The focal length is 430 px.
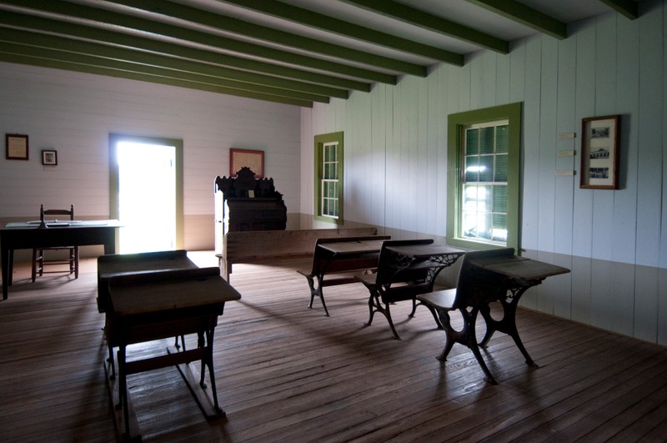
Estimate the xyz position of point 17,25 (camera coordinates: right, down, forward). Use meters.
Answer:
(-3.52, -2.19, 4.80)

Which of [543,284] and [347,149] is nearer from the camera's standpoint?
[543,284]

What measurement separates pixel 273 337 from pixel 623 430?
260cm

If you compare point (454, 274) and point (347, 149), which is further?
point (347, 149)

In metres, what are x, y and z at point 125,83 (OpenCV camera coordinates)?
(-3.71, -2.47, 7.66)

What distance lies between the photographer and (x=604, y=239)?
4102mm

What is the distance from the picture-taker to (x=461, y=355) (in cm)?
345

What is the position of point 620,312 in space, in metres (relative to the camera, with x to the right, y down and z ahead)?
(2.68, 0.85, 4.01)

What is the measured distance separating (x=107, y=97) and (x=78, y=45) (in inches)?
80.6

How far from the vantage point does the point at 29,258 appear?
7168 millimetres

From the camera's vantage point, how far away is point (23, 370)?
312 cm

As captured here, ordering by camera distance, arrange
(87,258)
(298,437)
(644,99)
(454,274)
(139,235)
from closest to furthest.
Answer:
(298,437), (644,99), (454,274), (87,258), (139,235)

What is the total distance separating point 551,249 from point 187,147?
6.60 meters

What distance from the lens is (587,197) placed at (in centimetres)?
422

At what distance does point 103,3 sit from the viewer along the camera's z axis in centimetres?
439

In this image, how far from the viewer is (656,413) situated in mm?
2609

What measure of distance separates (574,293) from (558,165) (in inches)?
51.9

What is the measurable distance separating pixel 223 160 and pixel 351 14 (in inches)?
193

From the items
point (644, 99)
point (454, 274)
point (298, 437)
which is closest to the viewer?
point (298, 437)

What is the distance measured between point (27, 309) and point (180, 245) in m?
3.90

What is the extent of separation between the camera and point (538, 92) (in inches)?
182

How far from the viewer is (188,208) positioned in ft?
27.7

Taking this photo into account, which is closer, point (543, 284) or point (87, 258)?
point (543, 284)
